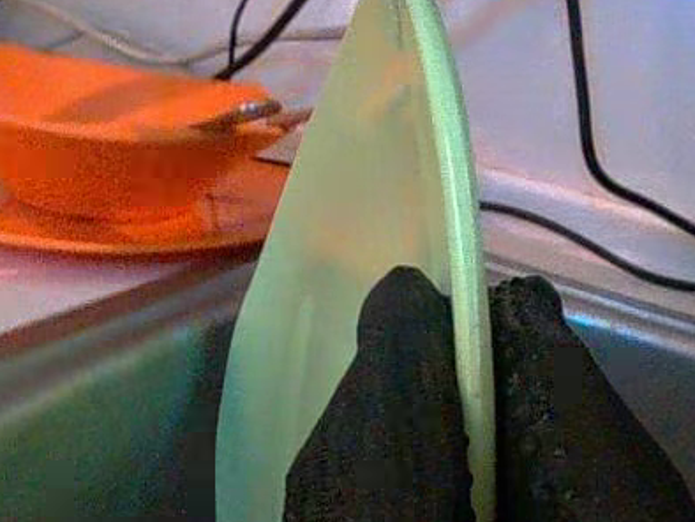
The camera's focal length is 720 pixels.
Measured from the camera, the surface at [447, 76] is 91 millimeters away.
Out of the surface at [537, 320] and the surface at [512, 180], closest to the camera is the surface at [537, 320].
Of the surface at [634, 300] and the surface at [87, 344], the shallower in depth is the surface at [87, 344].
A string stretched from the surface at [512, 180] to the surface at [634, 300] would measure 117 millimeters.
Of the surface at [561, 471] and the surface at [11, 346], the one sitting further away is the surface at [11, 346].
The distance from the surface at [11, 346] to the surface at [447, 76] is 205 millimeters.
